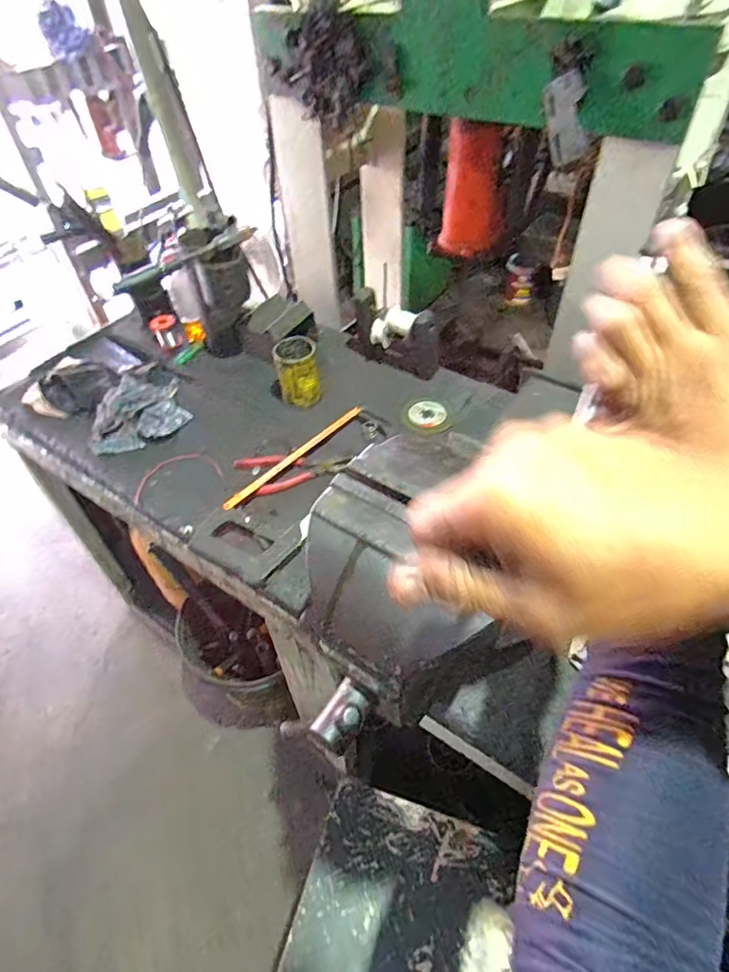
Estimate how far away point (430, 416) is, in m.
0.947
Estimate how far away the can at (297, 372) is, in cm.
95.7
